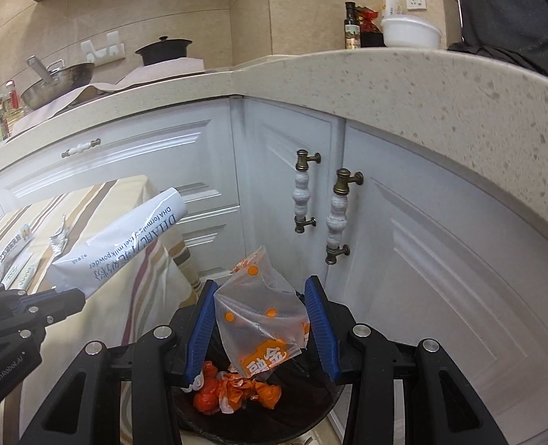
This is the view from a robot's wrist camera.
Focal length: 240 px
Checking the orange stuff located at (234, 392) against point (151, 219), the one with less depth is point (151, 219).
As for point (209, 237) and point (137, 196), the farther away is point (209, 237).
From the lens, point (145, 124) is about 48.3 cm away.
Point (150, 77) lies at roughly 51.3 cm from the camera.
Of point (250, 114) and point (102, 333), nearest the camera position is point (102, 333).
